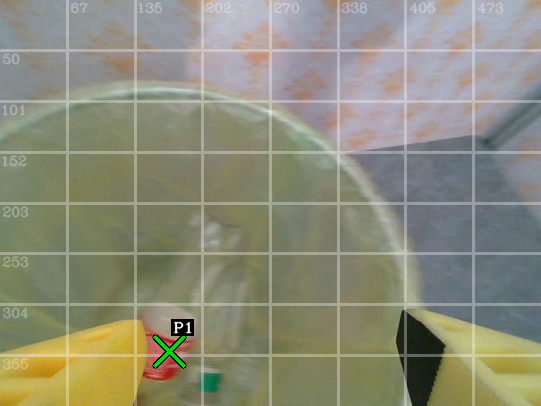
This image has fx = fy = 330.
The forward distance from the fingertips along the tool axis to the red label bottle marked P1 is 163mm.
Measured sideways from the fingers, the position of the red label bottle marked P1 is 101mm left.
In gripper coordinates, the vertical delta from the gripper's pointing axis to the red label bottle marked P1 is 205mm down.
